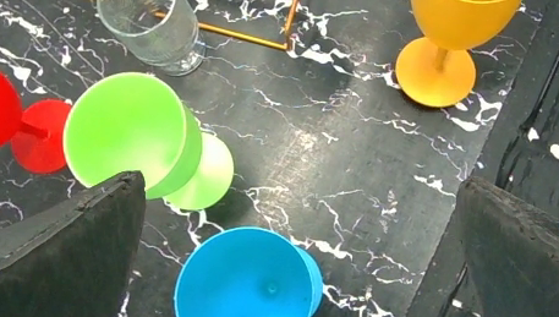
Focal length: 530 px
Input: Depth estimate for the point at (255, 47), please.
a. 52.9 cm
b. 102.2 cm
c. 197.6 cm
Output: a
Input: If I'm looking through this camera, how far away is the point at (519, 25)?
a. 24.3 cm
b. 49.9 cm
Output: b
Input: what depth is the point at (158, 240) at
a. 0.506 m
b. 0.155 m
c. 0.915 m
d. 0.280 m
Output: a
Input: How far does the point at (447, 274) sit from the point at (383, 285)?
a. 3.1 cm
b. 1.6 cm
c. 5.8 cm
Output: c
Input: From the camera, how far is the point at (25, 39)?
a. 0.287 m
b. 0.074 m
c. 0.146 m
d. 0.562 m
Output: d
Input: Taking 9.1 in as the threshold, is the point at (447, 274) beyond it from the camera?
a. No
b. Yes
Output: b
